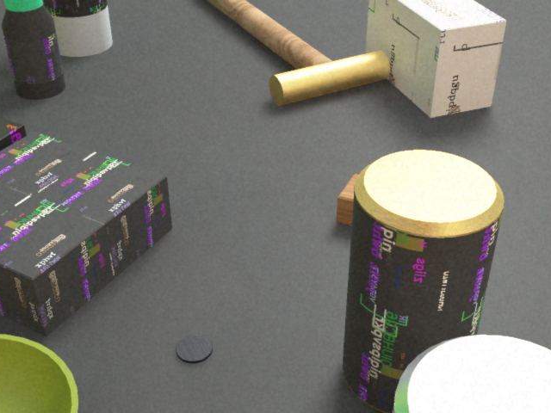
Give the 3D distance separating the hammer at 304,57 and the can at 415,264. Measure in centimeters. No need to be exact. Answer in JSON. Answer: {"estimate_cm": 40}
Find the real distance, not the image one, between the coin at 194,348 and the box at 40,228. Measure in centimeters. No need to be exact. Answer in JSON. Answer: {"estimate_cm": 11}
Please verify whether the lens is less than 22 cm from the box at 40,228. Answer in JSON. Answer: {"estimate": false}
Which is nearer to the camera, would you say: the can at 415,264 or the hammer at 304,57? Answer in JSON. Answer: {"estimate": "can"}
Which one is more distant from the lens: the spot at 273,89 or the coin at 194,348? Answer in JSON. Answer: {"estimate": "spot at 273,89"}
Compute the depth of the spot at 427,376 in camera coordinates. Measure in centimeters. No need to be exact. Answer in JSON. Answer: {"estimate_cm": 26}
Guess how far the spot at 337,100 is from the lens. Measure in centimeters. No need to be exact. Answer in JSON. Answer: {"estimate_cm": 67}
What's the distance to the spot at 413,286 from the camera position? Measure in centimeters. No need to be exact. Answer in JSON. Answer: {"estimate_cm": 33}
